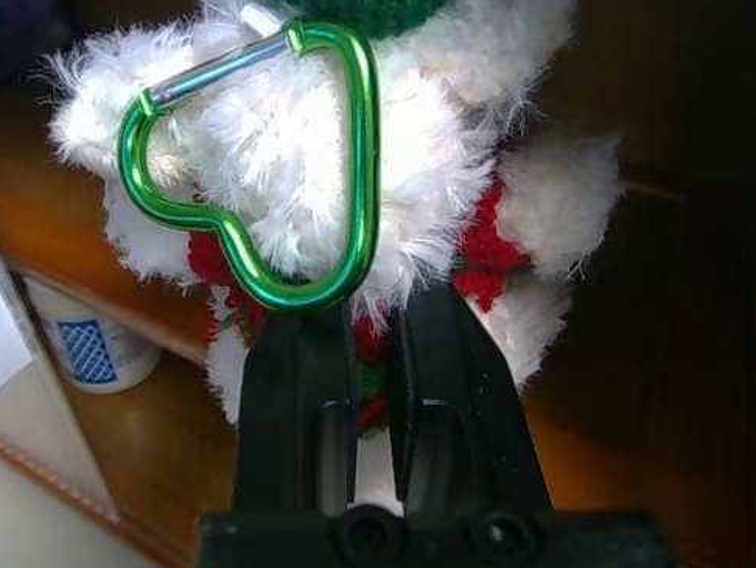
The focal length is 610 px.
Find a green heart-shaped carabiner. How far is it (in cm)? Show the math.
Position in the image: (304, 38)
Edges: (248, 47), (248, 291)
Apparent span = 291 - 47 = 244 px
Actual span: about 3.5 cm
Depth = focal length * actual span / apparent span = 610 * 3.5 / 244 = 8.8 cm
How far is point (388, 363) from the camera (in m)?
0.083
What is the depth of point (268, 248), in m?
0.085
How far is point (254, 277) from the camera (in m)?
0.081
